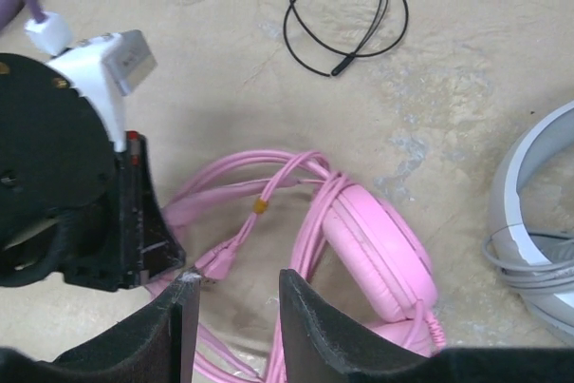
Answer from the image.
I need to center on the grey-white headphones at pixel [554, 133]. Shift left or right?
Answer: right
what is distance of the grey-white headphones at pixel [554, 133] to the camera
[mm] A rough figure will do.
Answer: 285mm
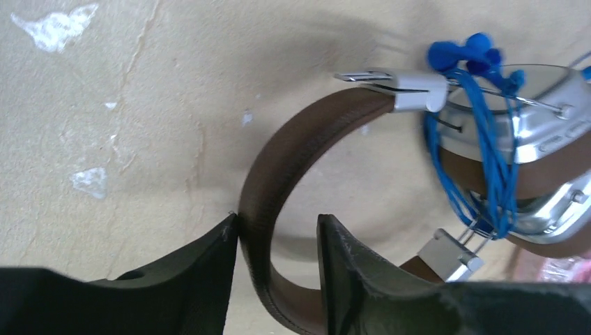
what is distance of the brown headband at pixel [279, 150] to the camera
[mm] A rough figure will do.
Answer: 116mm
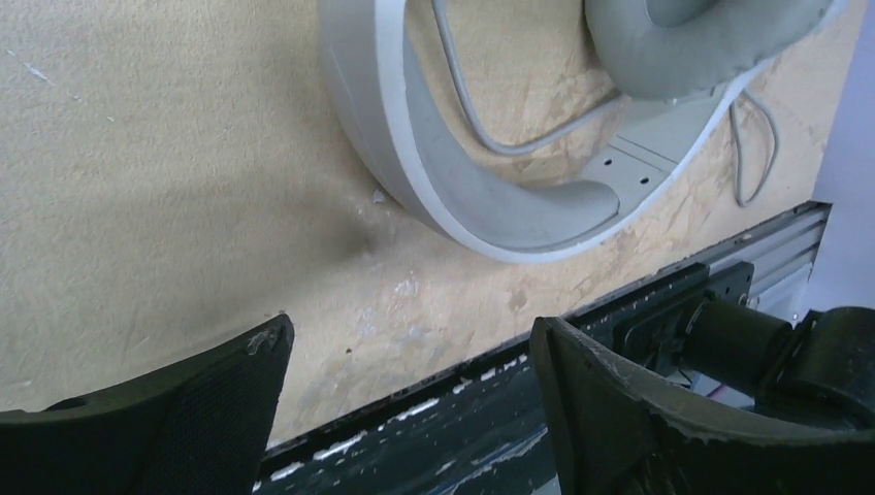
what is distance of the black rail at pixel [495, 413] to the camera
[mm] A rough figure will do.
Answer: 260mm
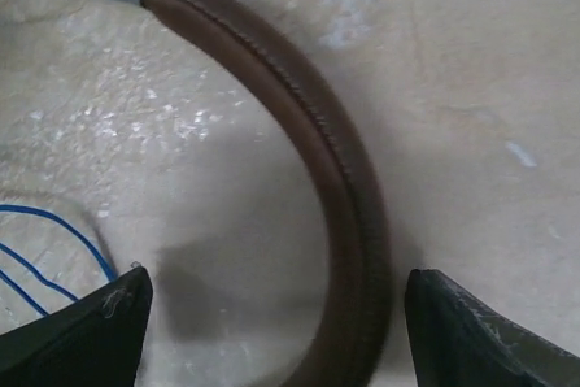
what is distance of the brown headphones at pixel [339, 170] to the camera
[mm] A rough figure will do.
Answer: 118mm
